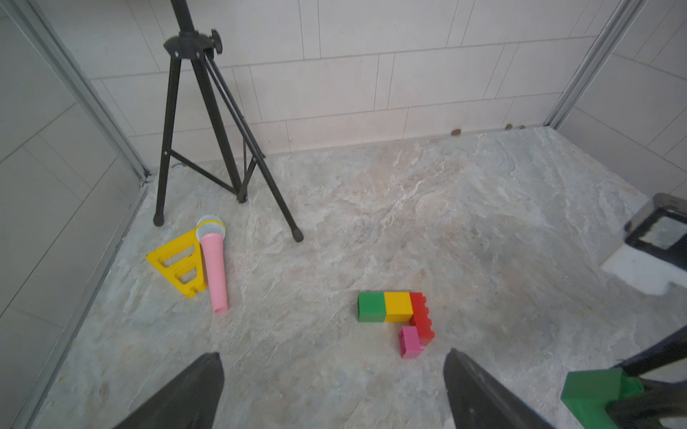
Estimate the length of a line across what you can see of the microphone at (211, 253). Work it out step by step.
Physical size ~ 16.1 cm
Opposite edges: (210, 215), (213, 311)
Size in pixels = sqrt((213 - 210)**2 + (311 - 215)**2) = 96 px
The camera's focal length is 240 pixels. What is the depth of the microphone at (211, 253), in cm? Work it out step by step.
Depth = focal length * physical size / size in pixels = 240 * 16.1 / 96 = 40.3 cm
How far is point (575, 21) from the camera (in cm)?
55.3
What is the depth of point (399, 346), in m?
0.336
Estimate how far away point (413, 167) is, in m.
0.581
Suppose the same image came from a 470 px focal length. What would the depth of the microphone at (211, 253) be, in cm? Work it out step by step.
Depth = focal length * physical size / size in pixels = 470 * 16.1 / 96 = 78.8 cm
